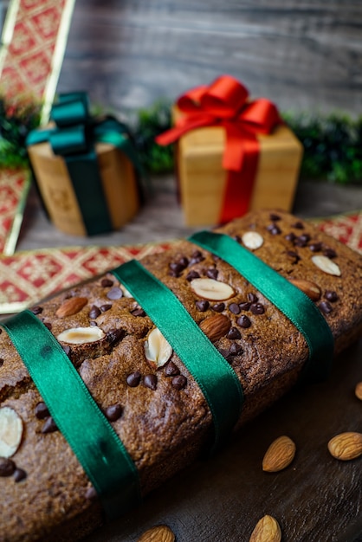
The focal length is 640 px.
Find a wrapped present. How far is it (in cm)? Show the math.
Position in the image: (230, 153)
Endpoints: (203, 87), (256, 209)
Size in the image = √((256 - 203)² + (209 - 87)²) = 133 px
Real size ≈ 9.0 cm
Depth = focal length × real size / size in the image = 640 × 9.0 / 133 = 43.3 cm
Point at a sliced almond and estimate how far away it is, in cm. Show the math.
Position in the image: (80, 335)
Endpoints: (56, 338), (104, 333)
Size in the image = √((104 - 56)² + (338 - 333)²) = 48 px
Real size ≈ 2.3 cm
Depth = focal length × real size / size in the image = 640 × 2.3 / 48 = 30.7 cm
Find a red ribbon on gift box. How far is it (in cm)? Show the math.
Position in the image: (237, 132)
Endpoints: (215, 80), (248, 209)
Size in the image = √((248 - 215)² + (209 - 80)²) = 133 px
Real size ≈ 9.0 cm
Depth = focal length × real size / size in the image = 640 × 9.0 / 133 = 43.3 cm
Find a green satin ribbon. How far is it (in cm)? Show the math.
Position in the image: (187, 346)
Endpoints: (130, 261), (237, 419)
Size in the image = √((237 - 130)² + (419 - 261)²) = 191 px
Real size ≈ 8.9 cm
Depth = focal length × real size / size in the image = 640 × 8.9 / 191 = 29.8 cm
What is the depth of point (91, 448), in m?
0.279
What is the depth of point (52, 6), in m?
0.510
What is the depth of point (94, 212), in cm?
44.4
